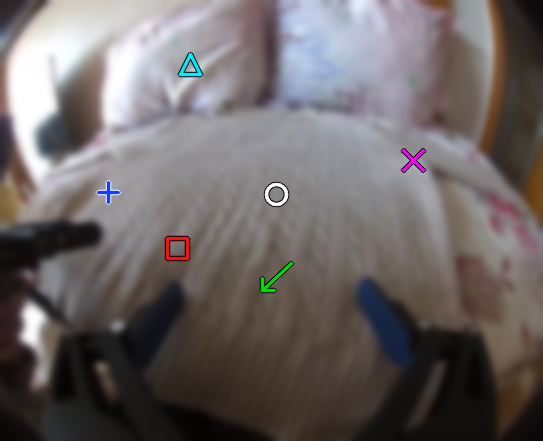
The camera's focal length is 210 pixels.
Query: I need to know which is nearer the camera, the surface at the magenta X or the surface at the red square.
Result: Closer: the surface at the red square
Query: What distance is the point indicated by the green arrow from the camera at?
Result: Somewhere near 11.5 cm.
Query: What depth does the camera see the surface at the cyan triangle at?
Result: Looks like 34.6 cm.
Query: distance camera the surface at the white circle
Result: Roughly 18.1 cm.
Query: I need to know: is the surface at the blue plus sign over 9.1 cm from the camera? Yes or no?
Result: yes
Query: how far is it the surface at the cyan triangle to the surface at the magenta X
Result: ~47.1 cm
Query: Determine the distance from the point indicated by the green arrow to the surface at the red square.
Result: Somewhere around 6.9 cm.
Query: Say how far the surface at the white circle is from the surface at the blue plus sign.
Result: Just about 21.1 cm.
